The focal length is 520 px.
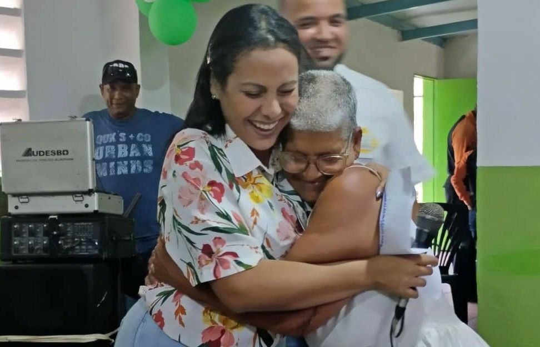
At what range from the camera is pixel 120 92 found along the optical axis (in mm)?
2770

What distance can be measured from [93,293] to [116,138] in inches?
38.2

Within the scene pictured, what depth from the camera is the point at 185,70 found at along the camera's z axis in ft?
10.6

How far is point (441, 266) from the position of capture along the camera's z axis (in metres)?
2.80

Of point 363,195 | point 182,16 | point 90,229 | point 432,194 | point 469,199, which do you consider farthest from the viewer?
point 432,194

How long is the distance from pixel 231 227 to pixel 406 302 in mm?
328

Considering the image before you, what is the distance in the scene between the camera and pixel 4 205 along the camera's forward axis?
2652 millimetres

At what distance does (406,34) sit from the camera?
4023 mm

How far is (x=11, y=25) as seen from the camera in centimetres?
299

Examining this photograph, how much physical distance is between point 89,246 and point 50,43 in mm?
1544

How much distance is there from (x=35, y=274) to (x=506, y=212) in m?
1.79

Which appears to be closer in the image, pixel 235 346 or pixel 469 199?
pixel 235 346

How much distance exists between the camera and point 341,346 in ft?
2.90

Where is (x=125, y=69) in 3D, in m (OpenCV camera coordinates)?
(-0.77, -0.55, 2.79)

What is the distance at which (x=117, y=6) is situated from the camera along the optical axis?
10.6ft

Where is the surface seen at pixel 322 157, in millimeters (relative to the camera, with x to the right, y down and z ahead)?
(91, -28, 907)

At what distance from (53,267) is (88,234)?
186mm

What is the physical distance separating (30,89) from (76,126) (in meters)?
1.12

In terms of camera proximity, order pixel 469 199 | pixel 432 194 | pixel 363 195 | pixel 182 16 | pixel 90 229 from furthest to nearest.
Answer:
1. pixel 432 194
2. pixel 469 199
3. pixel 182 16
4. pixel 90 229
5. pixel 363 195

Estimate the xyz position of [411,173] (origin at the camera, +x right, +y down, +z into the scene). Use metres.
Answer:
(0.27, 0.00, 0.98)

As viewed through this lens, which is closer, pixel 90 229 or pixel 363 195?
pixel 363 195

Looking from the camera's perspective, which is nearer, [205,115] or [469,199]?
[205,115]

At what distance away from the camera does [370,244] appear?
871mm
